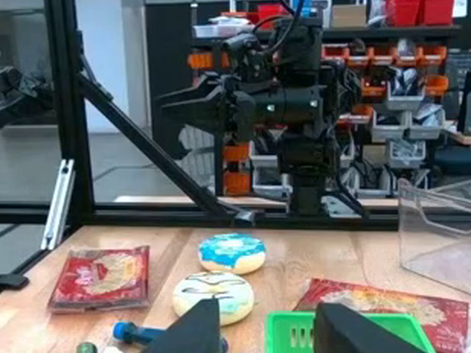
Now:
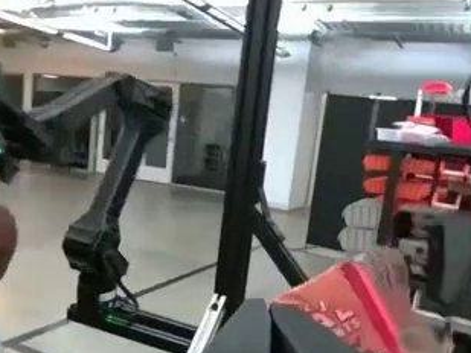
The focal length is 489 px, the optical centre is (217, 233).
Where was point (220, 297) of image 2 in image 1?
[68, 161]
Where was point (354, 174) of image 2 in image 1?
[185, 82]
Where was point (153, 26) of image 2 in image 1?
out of view
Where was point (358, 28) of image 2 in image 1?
out of view
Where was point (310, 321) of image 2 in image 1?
on the gripper
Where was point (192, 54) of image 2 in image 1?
out of view
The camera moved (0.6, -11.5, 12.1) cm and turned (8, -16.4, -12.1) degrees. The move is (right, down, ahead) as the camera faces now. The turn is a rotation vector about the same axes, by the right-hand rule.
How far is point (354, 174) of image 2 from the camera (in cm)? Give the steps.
Match in image 1: (185, 82)
Lens distortion: small
Corrected for the turn = (185, 82) rotated by (-8, 16.4, 12.1) degrees = (350, 162)
Disparity in y = 162 − 174 = -12 px
Pixels from centre = 162 − 233 = -71 px
Depth = (focal length × move down − pixels from centre × move ahead) / disparity = (489 × (-11.5) − (-71) × 12.1) / (-12) = (-5623.5 − (-859.1)) / (-12) = -4764.4 / (-12) = 397.0 cm
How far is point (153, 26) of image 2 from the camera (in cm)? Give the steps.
Match in image 1: out of view, so can't triangulate
Depth by eye ≈ 504.5 cm
